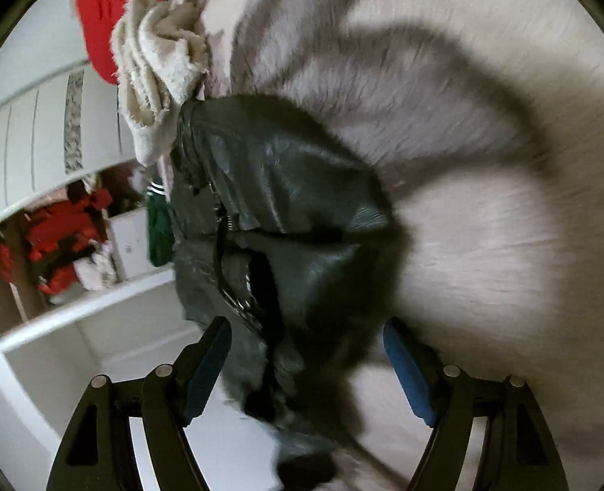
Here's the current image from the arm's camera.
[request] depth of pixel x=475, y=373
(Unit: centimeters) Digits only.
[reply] 7.8
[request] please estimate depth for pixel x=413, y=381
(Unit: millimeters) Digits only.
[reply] 74
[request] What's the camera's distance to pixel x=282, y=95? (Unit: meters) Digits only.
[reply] 0.138
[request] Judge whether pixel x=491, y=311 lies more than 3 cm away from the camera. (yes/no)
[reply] yes
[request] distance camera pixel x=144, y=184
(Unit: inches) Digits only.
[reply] 54.6
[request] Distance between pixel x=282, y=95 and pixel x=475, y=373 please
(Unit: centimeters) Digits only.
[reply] 18.7
